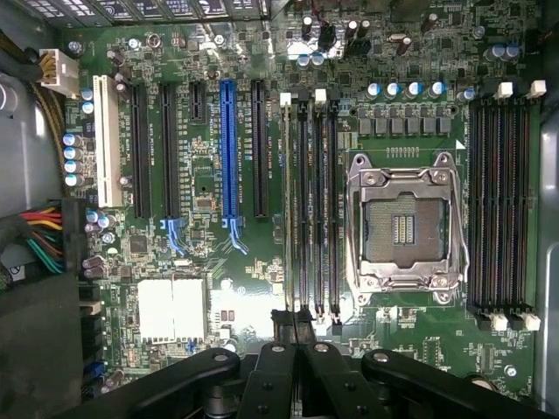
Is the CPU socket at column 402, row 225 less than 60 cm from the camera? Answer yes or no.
Yes

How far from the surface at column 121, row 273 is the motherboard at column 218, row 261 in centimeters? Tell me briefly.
Roughly 6.9 cm in a straight line.

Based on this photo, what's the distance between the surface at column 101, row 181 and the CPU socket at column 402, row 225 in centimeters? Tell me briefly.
approx 20.2 cm

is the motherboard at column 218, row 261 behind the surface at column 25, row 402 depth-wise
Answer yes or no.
Yes

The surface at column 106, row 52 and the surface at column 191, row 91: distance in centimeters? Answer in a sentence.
That's roughly 6.8 cm.

